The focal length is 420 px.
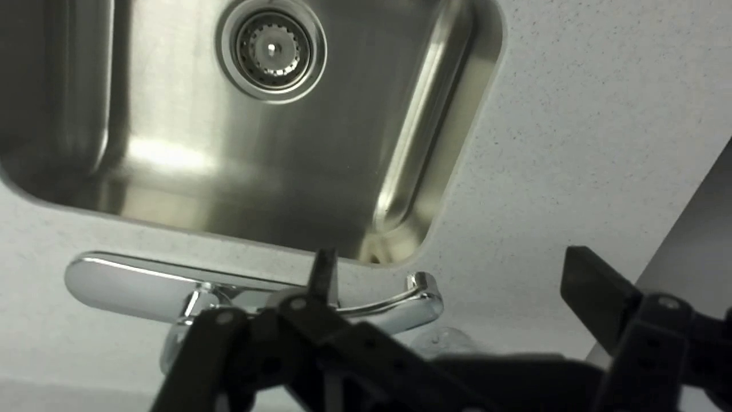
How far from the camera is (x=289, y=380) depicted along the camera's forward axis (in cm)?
11.6

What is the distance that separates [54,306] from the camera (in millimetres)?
397

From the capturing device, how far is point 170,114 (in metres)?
0.482

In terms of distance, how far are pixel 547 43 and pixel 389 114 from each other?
0.206 metres

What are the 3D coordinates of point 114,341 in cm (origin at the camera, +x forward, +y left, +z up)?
(42.4, 25.6, -13.6)

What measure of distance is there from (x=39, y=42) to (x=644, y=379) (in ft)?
1.644

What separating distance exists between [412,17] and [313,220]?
0.269 metres

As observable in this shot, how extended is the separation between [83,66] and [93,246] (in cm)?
19.4

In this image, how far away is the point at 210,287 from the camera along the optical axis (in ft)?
1.304

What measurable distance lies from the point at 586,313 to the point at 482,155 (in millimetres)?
256

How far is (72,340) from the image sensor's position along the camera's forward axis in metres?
0.416

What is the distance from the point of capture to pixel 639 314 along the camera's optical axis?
110 mm

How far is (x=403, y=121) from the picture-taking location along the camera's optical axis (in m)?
0.508

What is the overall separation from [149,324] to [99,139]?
21.3 centimetres

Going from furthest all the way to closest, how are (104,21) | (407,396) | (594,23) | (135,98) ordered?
(135,98) → (104,21) → (594,23) → (407,396)

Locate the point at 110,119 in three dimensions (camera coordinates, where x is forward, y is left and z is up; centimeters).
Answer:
(46.6, 28.6, 9.7)

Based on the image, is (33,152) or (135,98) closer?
(33,152)

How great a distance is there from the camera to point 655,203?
0.422 meters

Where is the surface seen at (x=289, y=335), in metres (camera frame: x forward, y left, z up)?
(0.110, 0.020, -0.034)

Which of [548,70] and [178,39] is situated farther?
[178,39]

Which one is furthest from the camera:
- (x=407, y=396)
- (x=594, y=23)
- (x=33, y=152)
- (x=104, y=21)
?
(x=104, y=21)

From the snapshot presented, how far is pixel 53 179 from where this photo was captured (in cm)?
40.1

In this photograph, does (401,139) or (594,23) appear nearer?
(594,23)
